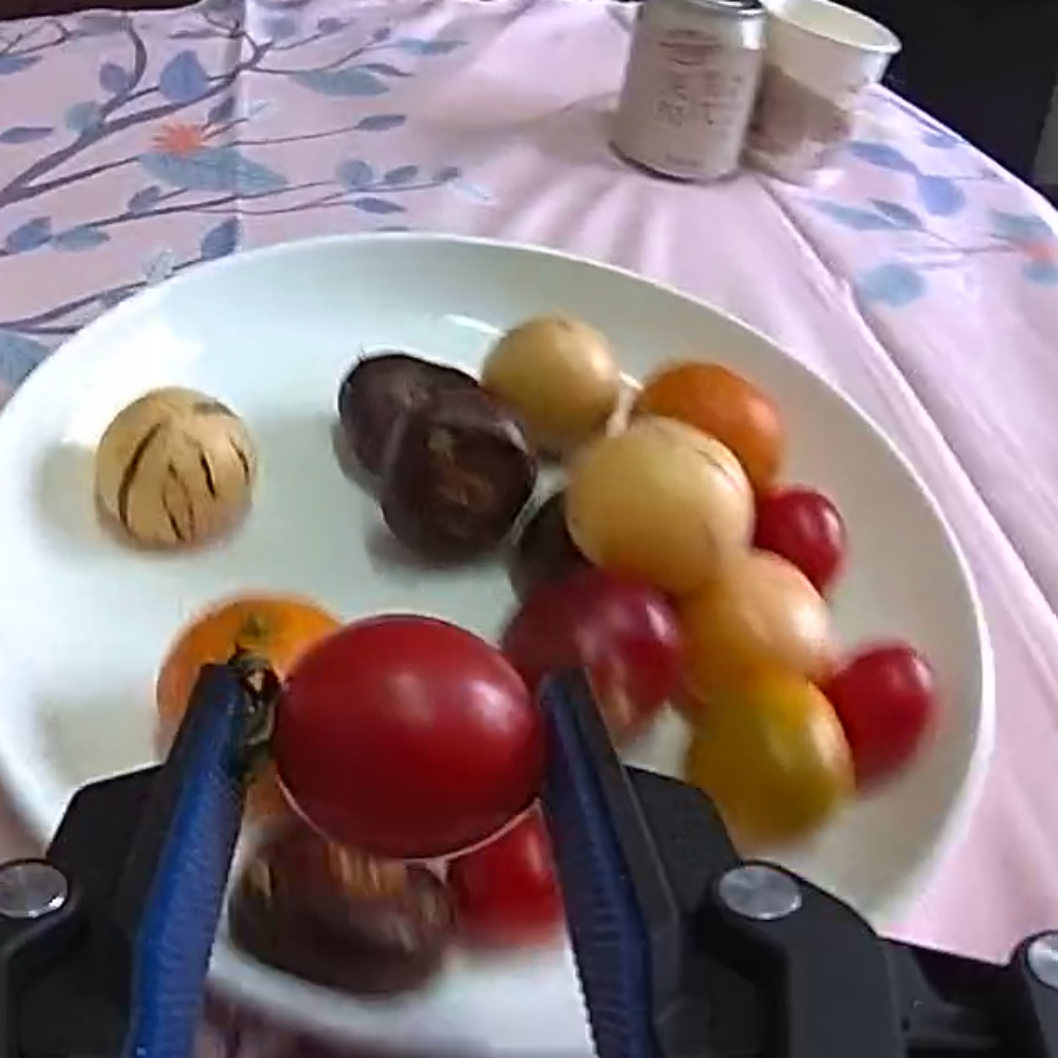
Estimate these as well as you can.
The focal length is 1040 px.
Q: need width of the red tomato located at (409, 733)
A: 29 millimeters
